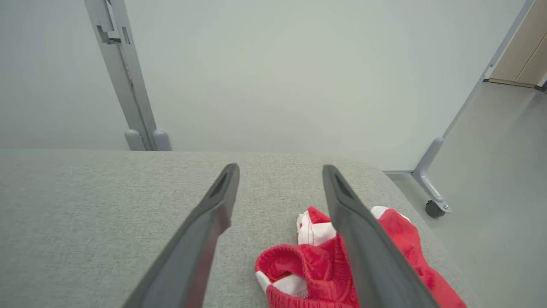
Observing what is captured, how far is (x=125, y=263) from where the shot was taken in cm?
19.5

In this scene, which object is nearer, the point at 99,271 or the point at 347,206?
the point at 347,206

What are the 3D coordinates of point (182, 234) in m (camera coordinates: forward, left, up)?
(0.068, 0.029, -0.027)

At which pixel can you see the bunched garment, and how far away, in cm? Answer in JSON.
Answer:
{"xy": [312, 261], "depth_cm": 18.6}

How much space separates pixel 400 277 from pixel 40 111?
822mm

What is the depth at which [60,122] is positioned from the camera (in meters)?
0.559

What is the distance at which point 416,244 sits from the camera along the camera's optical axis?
20.2cm

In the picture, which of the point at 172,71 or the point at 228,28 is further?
the point at 172,71

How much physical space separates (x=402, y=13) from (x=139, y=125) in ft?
2.453

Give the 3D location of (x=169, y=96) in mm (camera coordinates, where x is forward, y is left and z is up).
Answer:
(555, 272, 147)

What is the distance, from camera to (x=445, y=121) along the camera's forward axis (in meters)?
0.710

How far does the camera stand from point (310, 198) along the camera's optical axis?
0.295 metres

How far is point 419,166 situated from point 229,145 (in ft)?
2.418

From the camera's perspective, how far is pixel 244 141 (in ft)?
2.192

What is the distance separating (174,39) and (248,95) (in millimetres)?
213

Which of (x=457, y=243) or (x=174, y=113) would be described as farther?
(x=457, y=243)

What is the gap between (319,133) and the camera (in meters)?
0.682

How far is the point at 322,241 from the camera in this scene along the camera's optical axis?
0.722 feet
